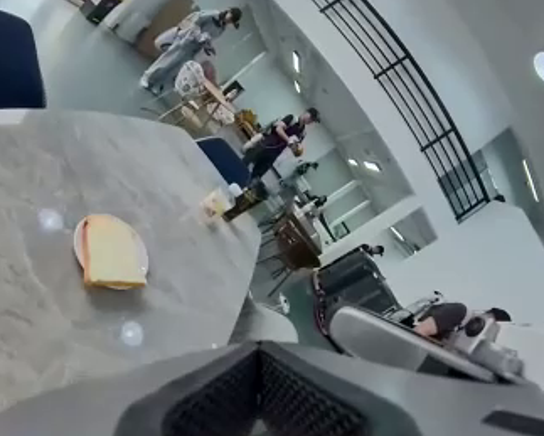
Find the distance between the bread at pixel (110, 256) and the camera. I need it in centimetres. 38.7 centimetres
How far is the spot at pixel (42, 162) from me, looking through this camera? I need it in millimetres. 360 millimetres
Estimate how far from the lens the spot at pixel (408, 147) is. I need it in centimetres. 395.8 centimetres
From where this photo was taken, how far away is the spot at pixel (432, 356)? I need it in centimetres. 13.5 centimetres
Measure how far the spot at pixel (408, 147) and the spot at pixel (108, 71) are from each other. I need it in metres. 4.503 metres
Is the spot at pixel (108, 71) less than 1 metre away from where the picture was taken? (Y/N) N
